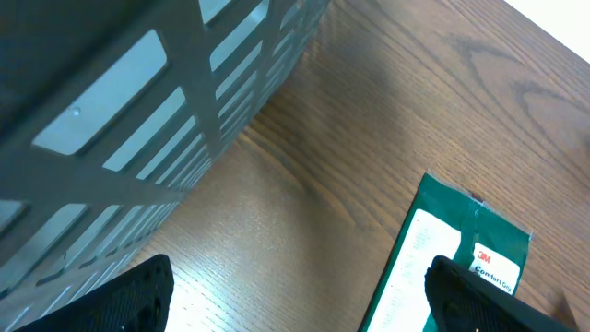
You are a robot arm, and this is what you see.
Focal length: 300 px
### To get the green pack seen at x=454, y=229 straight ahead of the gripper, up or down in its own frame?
down

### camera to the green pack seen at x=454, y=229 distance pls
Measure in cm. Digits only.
30.3

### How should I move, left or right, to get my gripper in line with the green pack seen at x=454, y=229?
right

